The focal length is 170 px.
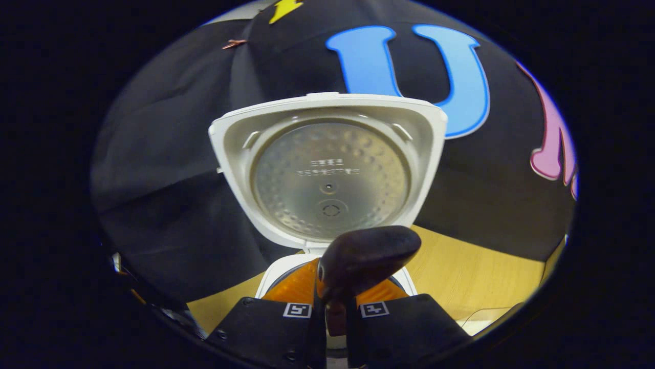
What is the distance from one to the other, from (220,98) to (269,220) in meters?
0.458

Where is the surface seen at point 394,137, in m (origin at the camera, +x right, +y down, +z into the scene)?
(0.054, -0.048, 0.123)

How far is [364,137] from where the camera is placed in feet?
0.418

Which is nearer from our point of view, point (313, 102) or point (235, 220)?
point (313, 102)

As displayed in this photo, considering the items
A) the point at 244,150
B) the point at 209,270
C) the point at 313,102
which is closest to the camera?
the point at 313,102

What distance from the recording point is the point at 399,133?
122 millimetres

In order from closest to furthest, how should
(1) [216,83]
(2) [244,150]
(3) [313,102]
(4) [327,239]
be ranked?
(3) [313,102] < (2) [244,150] < (4) [327,239] < (1) [216,83]

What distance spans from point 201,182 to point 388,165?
0.558m

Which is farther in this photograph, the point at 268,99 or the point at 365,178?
the point at 268,99

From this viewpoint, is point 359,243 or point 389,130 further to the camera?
point 389,130

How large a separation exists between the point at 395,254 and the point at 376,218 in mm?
136

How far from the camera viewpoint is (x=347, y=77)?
243mm

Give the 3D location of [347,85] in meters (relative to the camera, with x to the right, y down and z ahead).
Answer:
(0.035, -0.225, 0.258)

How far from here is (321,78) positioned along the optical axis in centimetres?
28.5

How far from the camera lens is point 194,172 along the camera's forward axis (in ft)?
1.333

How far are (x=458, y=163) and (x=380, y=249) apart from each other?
12.25 inches

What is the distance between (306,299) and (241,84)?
0.576m

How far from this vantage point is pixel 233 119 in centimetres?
10.9

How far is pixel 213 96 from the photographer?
328 mm

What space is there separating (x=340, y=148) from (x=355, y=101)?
0.159ft

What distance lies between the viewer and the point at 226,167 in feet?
0.458

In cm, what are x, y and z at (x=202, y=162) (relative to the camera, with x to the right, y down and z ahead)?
(-40.9, -9.9, 41.5)

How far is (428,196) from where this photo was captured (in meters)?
0.364
